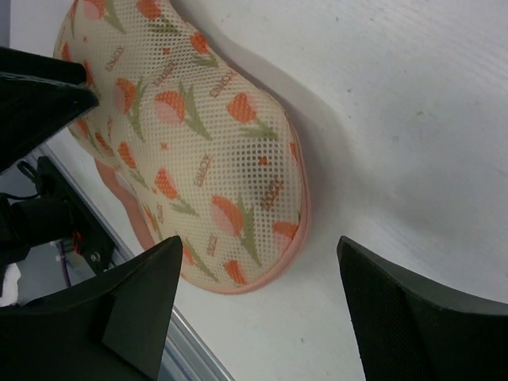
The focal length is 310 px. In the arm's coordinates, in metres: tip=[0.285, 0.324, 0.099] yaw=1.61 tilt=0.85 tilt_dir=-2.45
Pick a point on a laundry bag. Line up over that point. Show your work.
Laundry bag: pixel (190, 135)
Going straight down, the gripper lands at: (299, 212)
Error right in the picture ≈ -0.075 m
Error up in the picture ≈ 0.043 m
Picture right, in the arm's axes = (cos(yaw), sin(yaw)) = (cos(1.61), sin(1.61)) = (-0.039, 0.999)
Picture up, in the arm's axes = (-sin(yaw), cos(yaw)) = (-0.999, -0.039)
Move = error right × picture right + error up × picture up = -0.075 × (-0.039, 0.999) + 0.043 × (-0.999, -0.039) = (-0.040, -0.077) m
Target = tip + move = (0.285, 0.324) + (-0.040, -0.077) = (0.245, 0.247) m
Distance to move = √((-0.040)² + (-0.077)²) = 0.087 m
Lined up before moving (within 0.02 m)? 0.087 ≥ 0.02, so no
